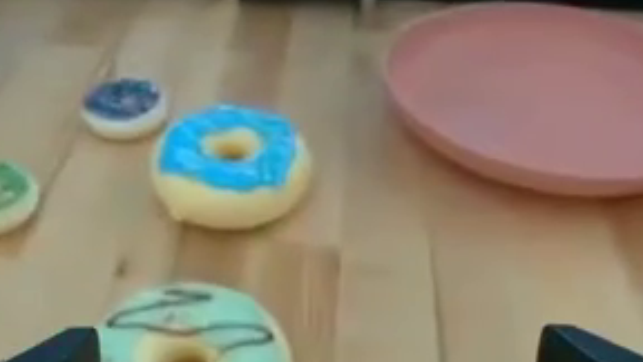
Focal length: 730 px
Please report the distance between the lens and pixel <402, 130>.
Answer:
0.46m or so.
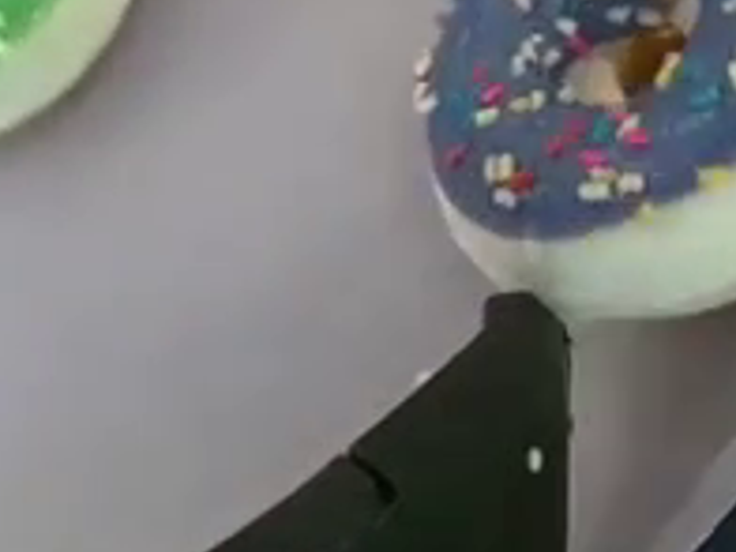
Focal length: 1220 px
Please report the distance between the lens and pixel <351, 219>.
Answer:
0.13m or so.
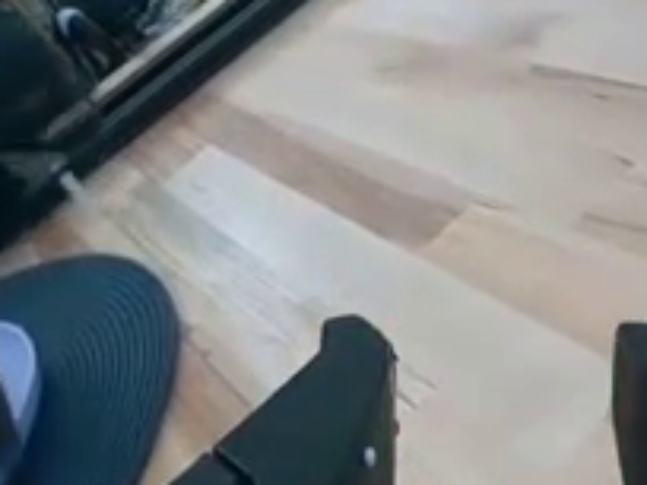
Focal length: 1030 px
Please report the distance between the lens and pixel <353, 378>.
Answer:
0.09m or so.
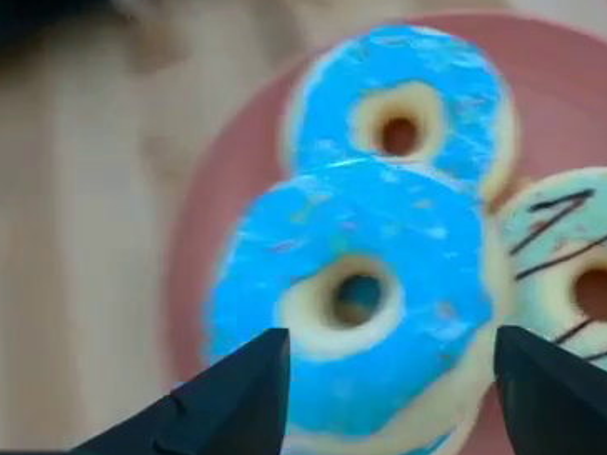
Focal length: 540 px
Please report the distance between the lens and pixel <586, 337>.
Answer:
0.14m or so.
